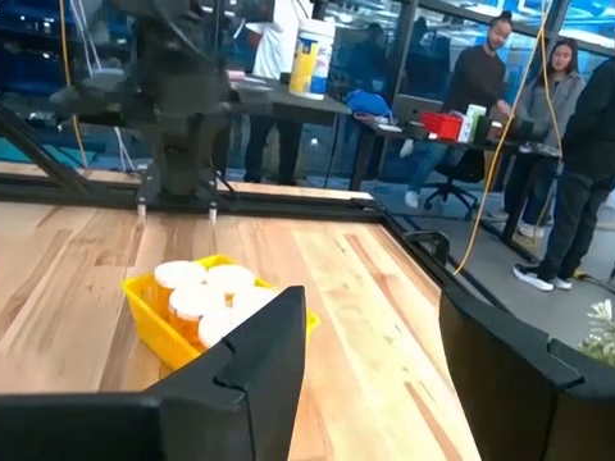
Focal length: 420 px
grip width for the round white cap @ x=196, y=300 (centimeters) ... 4.4
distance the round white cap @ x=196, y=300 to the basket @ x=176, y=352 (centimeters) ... 4.4
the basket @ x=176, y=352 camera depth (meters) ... 0.336
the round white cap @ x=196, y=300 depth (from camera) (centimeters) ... 34.8
